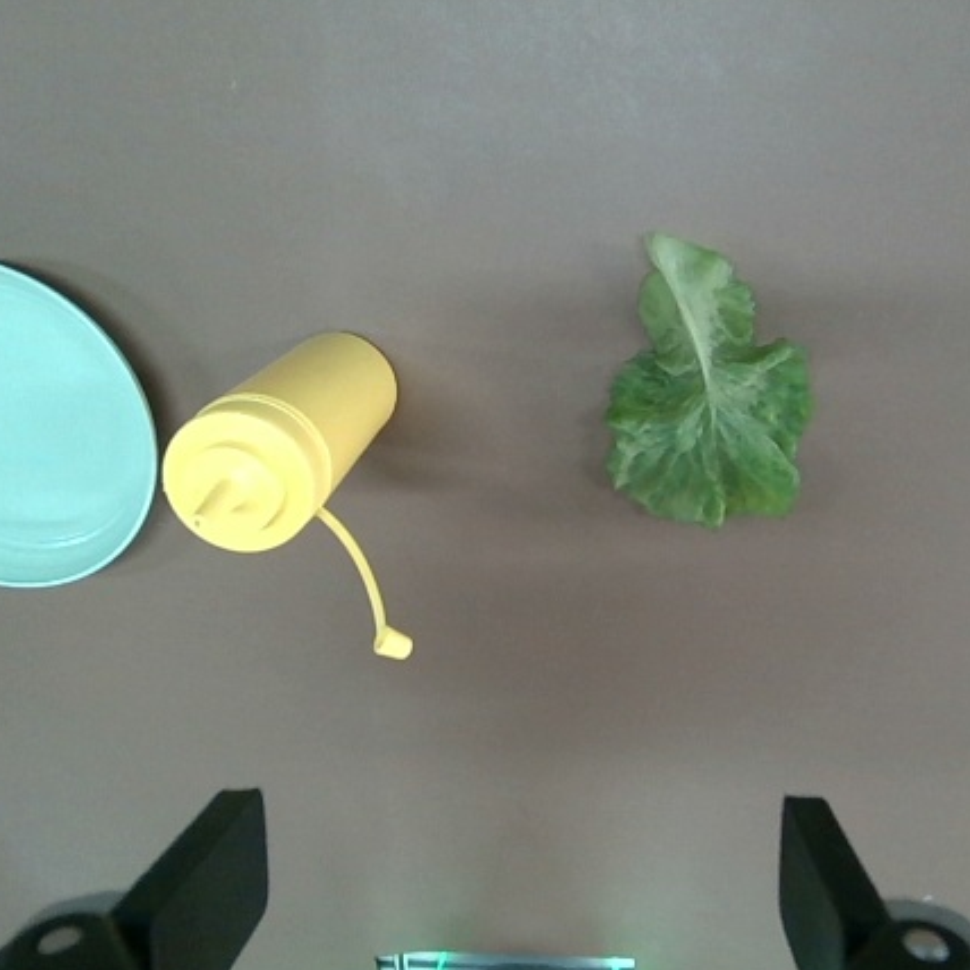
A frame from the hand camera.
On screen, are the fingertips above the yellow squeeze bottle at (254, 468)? no
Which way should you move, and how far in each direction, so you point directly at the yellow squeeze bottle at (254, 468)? left 4.7 inches and up 2.0 inches
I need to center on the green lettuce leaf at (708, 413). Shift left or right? right
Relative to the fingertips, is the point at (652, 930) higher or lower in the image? lower
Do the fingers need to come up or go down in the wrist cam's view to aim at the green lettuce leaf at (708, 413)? up
